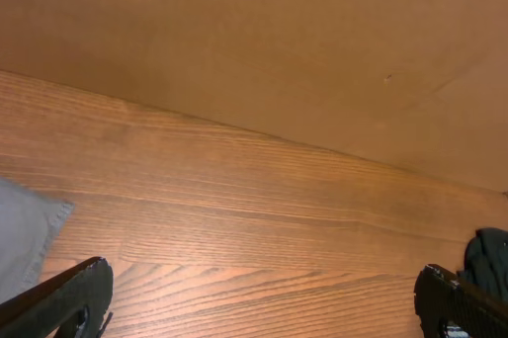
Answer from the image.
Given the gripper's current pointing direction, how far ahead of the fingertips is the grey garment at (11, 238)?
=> About 0.184 metres.
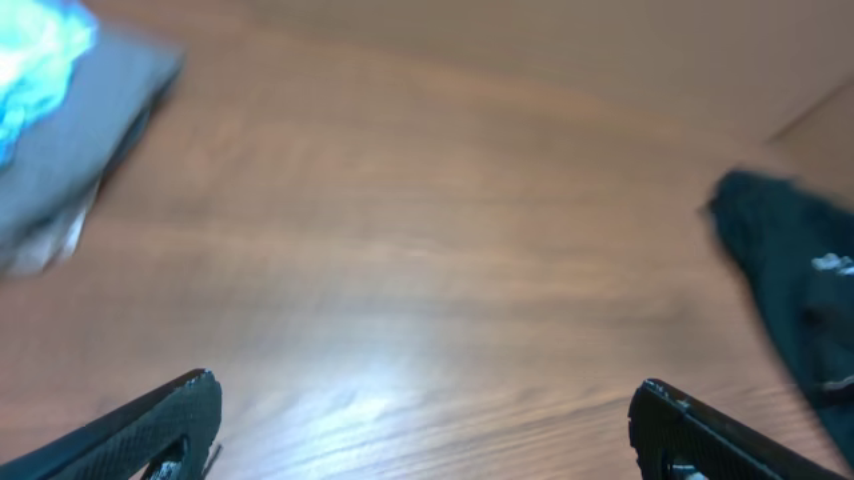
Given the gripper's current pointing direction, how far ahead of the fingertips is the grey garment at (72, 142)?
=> About 0.280 metres.
